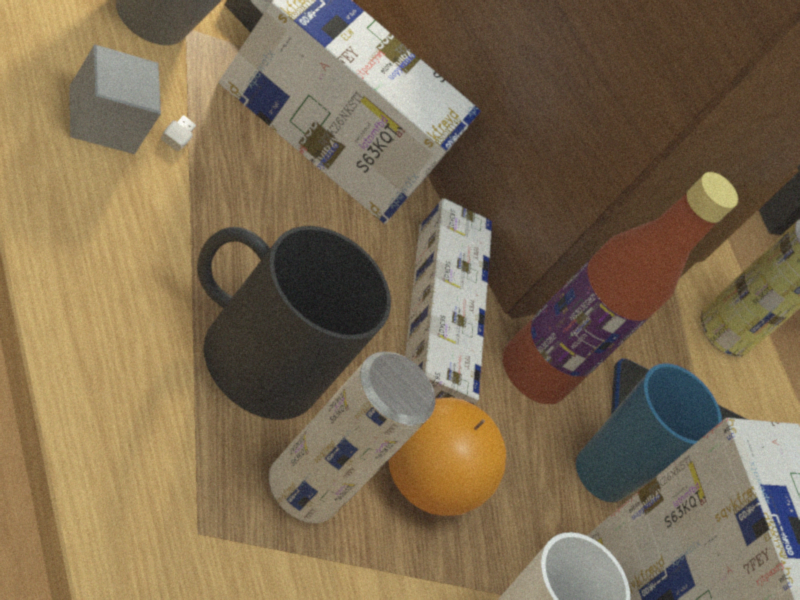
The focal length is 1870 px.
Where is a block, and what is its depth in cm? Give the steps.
Location: (114, 99)
Edges: (102, 145), (128, 54)
Size in the image = √((128 − 102)² + (145 − 54)²) = 95 px
Real size ≈ 6.6 cm
Depth = focal length × real size ÷ size in the image = 1870 × 6.6 ÷ 95 = 129.9 cm
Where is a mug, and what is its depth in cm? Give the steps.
Location: (273, 335)
Edges: (293, 228), (295, 416)
Size in the image = √((295 − 293)² + (416 − 228)²) = 188 px
Real size ≈ 13.1 cm
Depth = focal length × real size ÷ size in the image = 1870 × 13.1 ÷ 188 = 130.3 cm
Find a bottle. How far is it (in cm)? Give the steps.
Location: (612, 295)
Edges: (594, 256), (652, 314)
Size in the image = √((652 − 594)² + (314 − 256)²) = 82 px
Real size ≈ 5.9 cm
Depth = focal length × real size ÷ size in the image = 1870 × 5.9 ÷ 82 = 134.5 cm
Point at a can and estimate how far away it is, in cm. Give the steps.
Location: (352, 437)
Edges: (321, 409), (380, 466)
Size in the image = √((380 − 321)² + (466 − 409)²) = 82 px
Real size ≈ 5.2 cm
Depth = focal length × real size ÷ size in the image = 1870 × 5.2 ÷ 82 = 118.6 cm
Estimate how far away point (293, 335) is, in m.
1.198
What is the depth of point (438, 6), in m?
1.458
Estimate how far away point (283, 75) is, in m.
1.398
